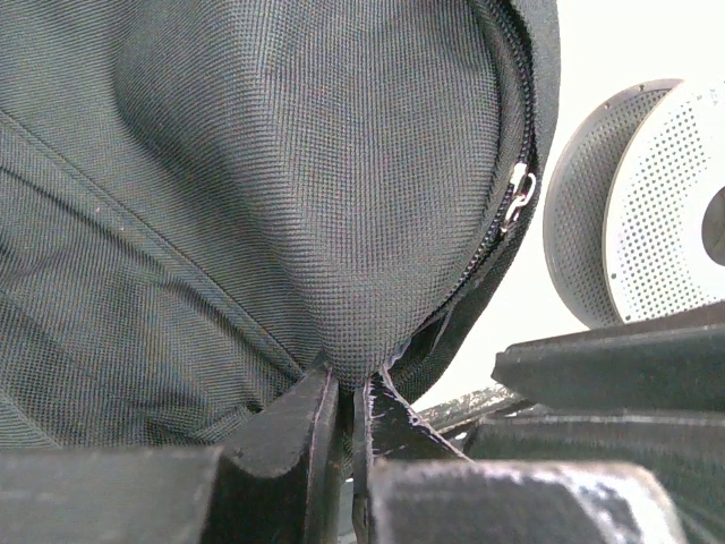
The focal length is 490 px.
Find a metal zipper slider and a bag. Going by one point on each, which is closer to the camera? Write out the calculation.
Metal zipper slider: pixel (522, 180), depth: about 12.3 cm
Bag: pixel (222, 252), depth: about 16.8 cm
Compare the depths: 12.3 < 16.8
Answer: metal zipper slider
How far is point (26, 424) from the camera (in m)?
0.170
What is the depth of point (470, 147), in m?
0.120
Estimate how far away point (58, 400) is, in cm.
17.3
